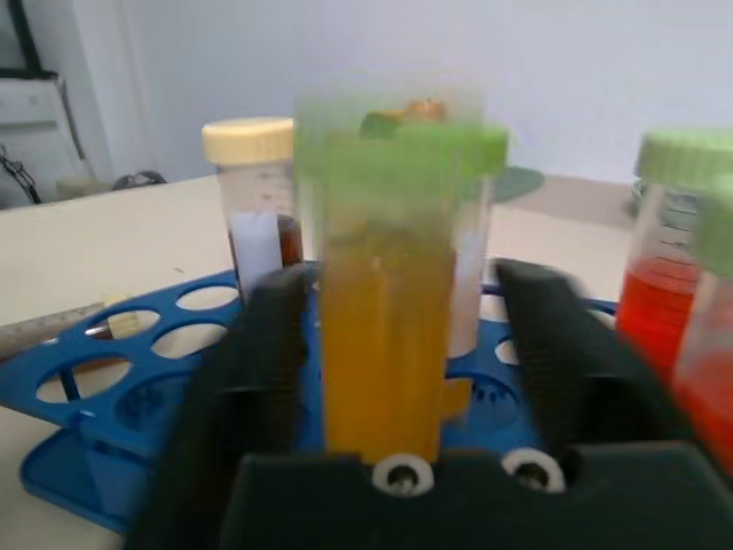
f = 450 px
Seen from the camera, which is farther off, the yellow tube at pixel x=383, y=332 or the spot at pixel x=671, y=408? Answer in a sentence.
Between the yellow tube at pixel x=383, y=332 and the spot at pixel x=671, y=408, the greater distance from the camera belongs to the yellow tube at pixel x=383, y=332.

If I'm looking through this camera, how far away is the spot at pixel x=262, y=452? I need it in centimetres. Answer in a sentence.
The camera is separated from the spot at pixel x=262, y=452 by 7 cm.

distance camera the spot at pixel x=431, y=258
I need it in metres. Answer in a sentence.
Along the camera's viewing axis, the spot at pixel x=431, y=258 is 0.08 m out.

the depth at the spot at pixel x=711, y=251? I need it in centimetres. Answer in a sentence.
Seen from the camera, the spot at pixel x=711, y=251 lies at a depth of 9 cm.

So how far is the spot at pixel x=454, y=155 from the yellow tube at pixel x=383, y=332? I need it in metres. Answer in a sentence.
The actual distance between the spot at pixel x=454, y=155 and the yellow tube at pixel x=383, y=332 is close to 0.04 m.

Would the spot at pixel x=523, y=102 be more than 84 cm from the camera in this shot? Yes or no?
no

